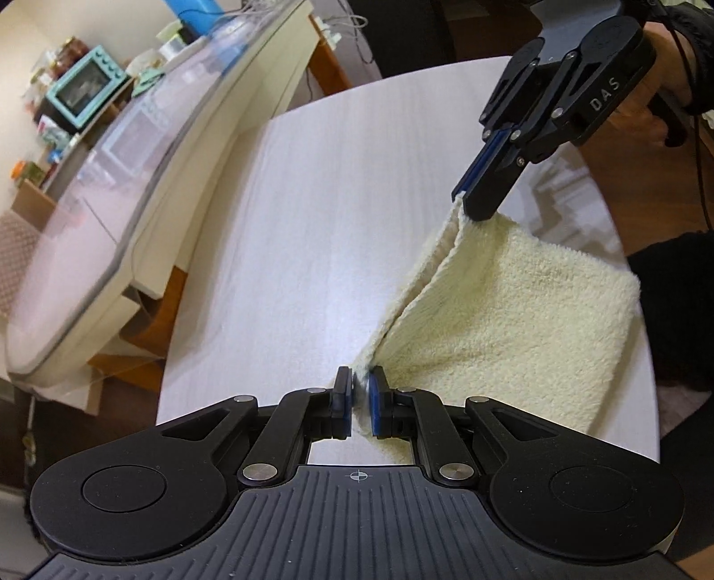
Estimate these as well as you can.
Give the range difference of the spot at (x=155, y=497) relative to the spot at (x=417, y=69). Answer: -92.5 cm.
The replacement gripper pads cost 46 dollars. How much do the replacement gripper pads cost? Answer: The replacement gripper pads cost 46 dollars.
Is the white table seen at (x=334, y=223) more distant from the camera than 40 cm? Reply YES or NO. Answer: NO.
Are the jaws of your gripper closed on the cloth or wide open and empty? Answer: Closed on the cloth
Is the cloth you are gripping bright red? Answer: No, it's pale yellow.
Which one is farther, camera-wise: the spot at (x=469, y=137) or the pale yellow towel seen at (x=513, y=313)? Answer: The spot at (x=469, y=137).
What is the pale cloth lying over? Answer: The pale cloth is lying over the white table.
